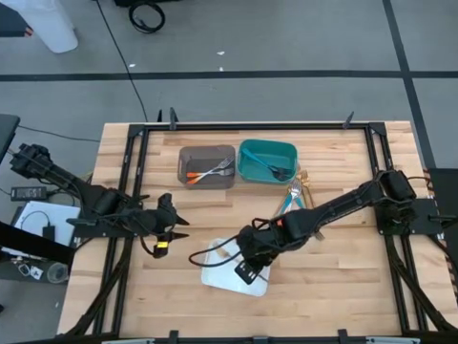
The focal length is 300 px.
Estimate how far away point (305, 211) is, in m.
0.697
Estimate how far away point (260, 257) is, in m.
0.788
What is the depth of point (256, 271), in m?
0.770
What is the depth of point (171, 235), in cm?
83.7
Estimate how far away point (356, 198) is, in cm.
66.5
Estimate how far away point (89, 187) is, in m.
0.751
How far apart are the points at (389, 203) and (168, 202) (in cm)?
55.1
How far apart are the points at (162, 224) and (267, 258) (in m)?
0.288
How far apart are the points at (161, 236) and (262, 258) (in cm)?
28.7
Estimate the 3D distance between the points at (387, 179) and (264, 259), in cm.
36.0
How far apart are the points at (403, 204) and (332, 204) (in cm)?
15.3
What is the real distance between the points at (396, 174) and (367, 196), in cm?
10.0
